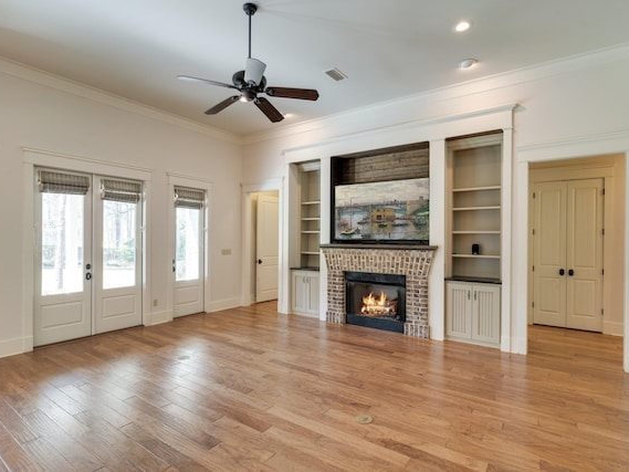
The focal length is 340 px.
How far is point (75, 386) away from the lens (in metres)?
3.28

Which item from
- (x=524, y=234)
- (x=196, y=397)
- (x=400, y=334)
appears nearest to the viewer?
(x=196, y=397)

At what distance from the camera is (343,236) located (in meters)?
5.96

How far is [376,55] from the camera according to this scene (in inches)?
159

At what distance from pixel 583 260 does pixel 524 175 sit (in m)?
2.28

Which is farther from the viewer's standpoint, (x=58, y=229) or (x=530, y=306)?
(x=530, y=306)

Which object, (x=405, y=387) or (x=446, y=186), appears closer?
(x=405, y=387)

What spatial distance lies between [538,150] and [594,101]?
2.37ft

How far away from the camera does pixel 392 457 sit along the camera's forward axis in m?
2.31

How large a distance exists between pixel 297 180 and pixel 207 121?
1990mm

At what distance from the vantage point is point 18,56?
155 inches

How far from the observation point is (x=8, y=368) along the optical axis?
12.1ft

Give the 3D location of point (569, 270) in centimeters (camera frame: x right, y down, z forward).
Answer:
(410, 55, 566)

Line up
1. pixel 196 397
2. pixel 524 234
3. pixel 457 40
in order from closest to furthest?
1. pixel 196 397
2. pixel 457 40
3. pixel 524 234

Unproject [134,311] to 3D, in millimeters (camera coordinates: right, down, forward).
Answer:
(-2917, 1215, 5457)

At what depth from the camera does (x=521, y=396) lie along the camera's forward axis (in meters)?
3.22

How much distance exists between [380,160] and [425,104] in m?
1.13

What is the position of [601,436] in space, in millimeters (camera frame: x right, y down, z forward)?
(2121, 1479, 2606)

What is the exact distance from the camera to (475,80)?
15.3 feet

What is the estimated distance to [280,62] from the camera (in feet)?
13.6

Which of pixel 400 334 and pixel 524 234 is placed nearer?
pixel 524 234

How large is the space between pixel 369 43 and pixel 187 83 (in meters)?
2.51

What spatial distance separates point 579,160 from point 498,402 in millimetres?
4377
